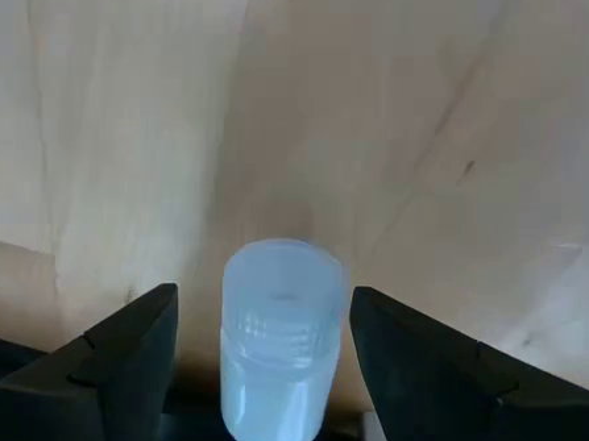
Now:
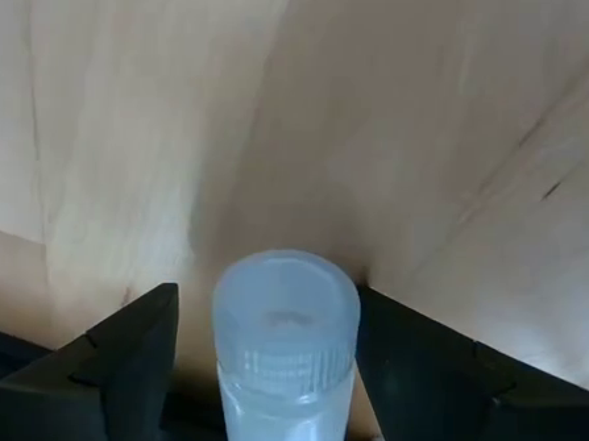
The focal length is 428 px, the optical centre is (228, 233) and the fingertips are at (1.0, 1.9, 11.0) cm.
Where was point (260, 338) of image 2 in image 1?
[264, 311]
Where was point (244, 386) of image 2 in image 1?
[248, 352]
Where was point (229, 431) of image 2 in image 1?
[226, 406]
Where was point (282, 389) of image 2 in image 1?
[283, 352]
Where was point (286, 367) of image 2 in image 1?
[288, 333]
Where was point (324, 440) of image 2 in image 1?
[312, 400]
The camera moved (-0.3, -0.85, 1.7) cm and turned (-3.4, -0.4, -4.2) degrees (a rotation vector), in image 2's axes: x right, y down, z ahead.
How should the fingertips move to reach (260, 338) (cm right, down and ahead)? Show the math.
In image 1: (264, 311)
Lens distortion: small
Without the rotation = (264, 311) rotated by (3.4, 0.4, 4.2) degrees = (262, 288)
Parallax in y = 288 - 338 = -50 px
Pixels from centre = 288 - 233 = 55 px
Depth = (focal length · move down - pixels from centre · move ahead) / parallax = (428 · (-0.85) - 55 · 1.7) / (-50) = (-363.8 - 93.5) / (-50) = -457.3 / (-50) = 9.1 cm
Right of the camera = (x - centre x) · depth / focal length = (260 - 228) · 9.1 / 428 = 0.7 cm
Down from the camera = (y - centre y) · depth / focal length = (338 - 233) · 9.1 / 428 = 2.2 cm
Offset = (right, down, depth) - fingertips = (0.7, 2.2, 9.1) - (1.0, 1.9, 11.0) = (-0.3, 0.3, -1.9) cm
Between the fingers? yes
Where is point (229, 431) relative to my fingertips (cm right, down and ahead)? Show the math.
In image 1: (226, 406)
Lens distortion: small
Without the rotation = (226, 406) rotated by (3.4, 0.4, 4.2) degrees = (218, 377)
Parallax in y = 377 - 431 = -54 px
Pixels from centre = 377 - 233 = 144 px
Depth = (focal length · move down - pixels from centre · move ahead) / parallax = (428 · (-0.85) - 144 · 1.7) / (-54) = (-363.8 - 244.8) / (-54) = -608.6 / (-54) = 11.3 cm
Right of the camera = (x - centre x) · depth / focal length = (229 - 228) · 11.3 / 428 = 0.0 cm
Down from the camera = (y - centre y) · depth / focal length = (431 - 233) · 11.3 / 428 = 5.2 cm
Offset = (right, down, depth) - fingertips = (0.0, 5.2, 11.3) - (1.0, 1.9, 11.0) = (-1.0, 3.3, 0.3) cm
Between the fingers? no
